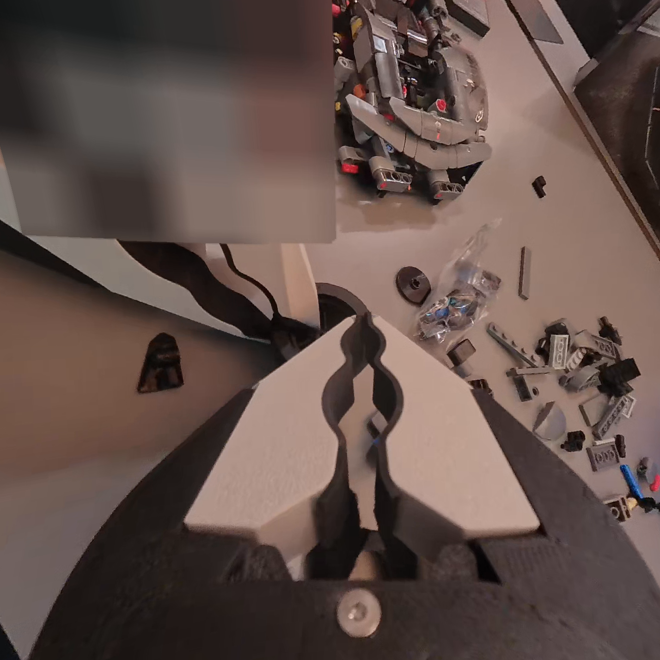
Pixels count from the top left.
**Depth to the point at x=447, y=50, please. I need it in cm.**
around 23.8 cm

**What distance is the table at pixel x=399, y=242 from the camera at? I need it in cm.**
around 22.8 cm

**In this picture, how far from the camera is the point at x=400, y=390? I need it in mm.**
around 93 mm

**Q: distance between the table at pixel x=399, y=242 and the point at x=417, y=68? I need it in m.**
around 0.108 m

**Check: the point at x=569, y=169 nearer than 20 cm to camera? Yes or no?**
no

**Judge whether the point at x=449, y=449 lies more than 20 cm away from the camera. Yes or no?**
no

